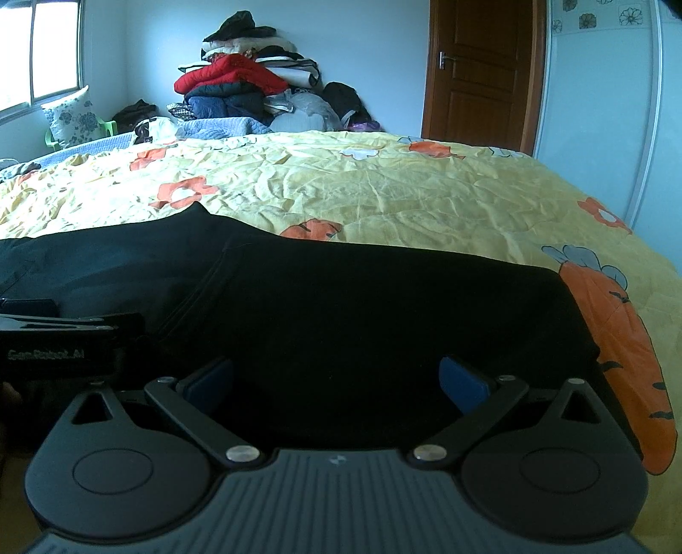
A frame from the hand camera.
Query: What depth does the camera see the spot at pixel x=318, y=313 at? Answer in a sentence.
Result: That's 15.9 centimetres.
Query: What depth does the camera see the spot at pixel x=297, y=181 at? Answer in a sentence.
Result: That's 36.9 centimetres.
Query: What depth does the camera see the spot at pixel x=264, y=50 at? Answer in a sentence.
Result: That's 154.3 centimetres.
